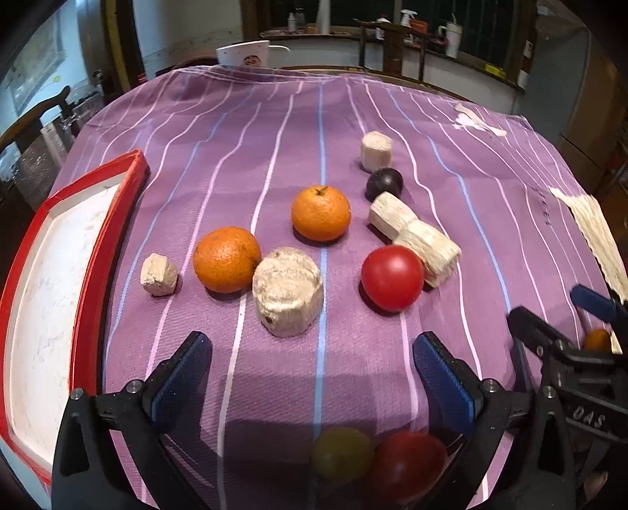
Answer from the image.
[request] how far away is the tomato located at (x=393, y=277) from the camera in this shot
[reply] 10.7 cm or so.
[request] What is the depth value of pixel (x=418, y=397)?
[reply] It's 9.2 cm away.
[request] Could you estimate how far pixel (x=326, y=427) is from the camera?
[reply] About 8.8 cm from the camera.
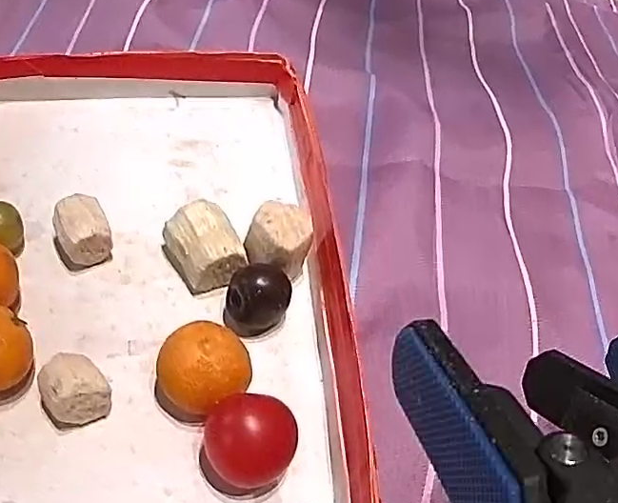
[request] how far away is pixel (x=335, y=316) from the camera in this shot
[reply] 22.9 cm or so.
[request] What is the depth value of the small pale chunk located at (x=73, y=388)?
[reply] It's 18.7 cm away.
[request] Could you estimate how far the red tomato located at (x=249, y=438) is from the camera?
[reply] About 18.0 cm from the camera.
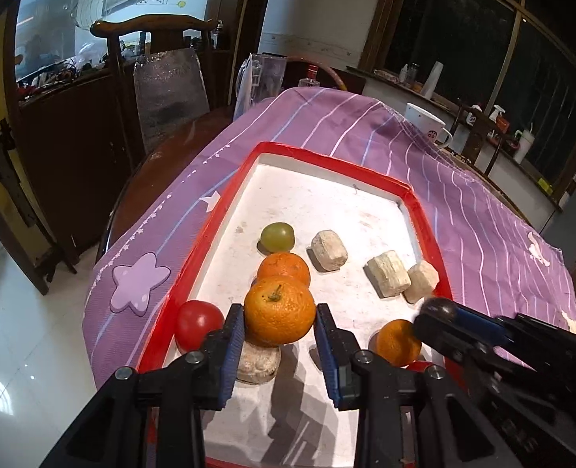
[request] how far away is the green grape located at (x=277, y=235) from the camera in this shot
[reply] 18.5 cm or so.
[request] What is the depth value of pixel (x=302, y=190)?
[reply] It's 26.7 cm away.
[request] Could you estimate how far the red tomato located at (x=198, y=322) is from the camera?
[reply] About 11.9 cm from the camera.
